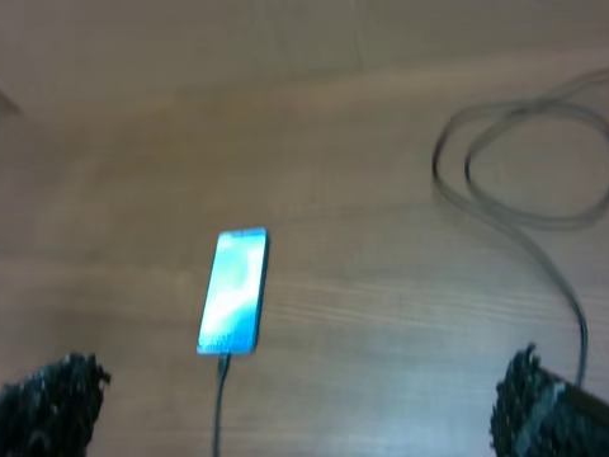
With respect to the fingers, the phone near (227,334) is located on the left.
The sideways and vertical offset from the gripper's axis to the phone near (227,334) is 9.3 centimeters left and 24.5 centimeters down.
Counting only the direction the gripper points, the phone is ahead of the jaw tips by 31.4 centimeters.
